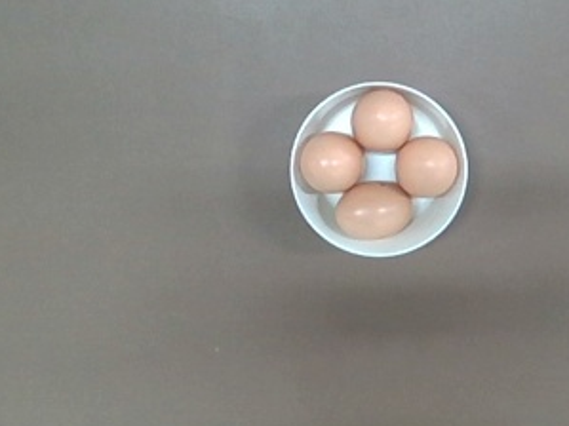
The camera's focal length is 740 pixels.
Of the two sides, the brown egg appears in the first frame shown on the right.
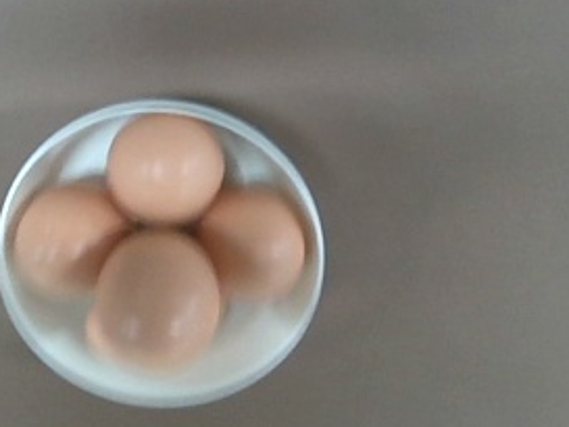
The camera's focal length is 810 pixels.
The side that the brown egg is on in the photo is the left.
